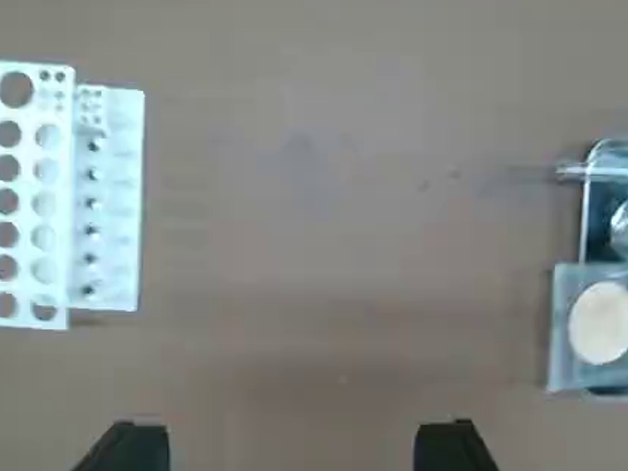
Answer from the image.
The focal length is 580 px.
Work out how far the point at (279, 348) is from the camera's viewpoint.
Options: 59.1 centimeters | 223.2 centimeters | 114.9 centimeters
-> 59.1 centimeters
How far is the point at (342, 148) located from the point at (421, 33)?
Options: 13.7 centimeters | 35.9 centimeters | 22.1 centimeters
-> 13.7 centimeters
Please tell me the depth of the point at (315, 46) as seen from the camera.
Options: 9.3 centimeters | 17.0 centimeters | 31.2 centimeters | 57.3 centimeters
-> 57.3 centimeters
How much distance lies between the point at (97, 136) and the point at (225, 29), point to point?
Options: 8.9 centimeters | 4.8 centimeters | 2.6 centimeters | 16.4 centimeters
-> 16.4 centimeters
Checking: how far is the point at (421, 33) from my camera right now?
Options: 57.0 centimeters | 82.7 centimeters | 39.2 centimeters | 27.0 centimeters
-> 57.0 centimeters
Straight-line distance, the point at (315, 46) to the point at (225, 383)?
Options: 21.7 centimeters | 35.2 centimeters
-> 35.2 centimeters
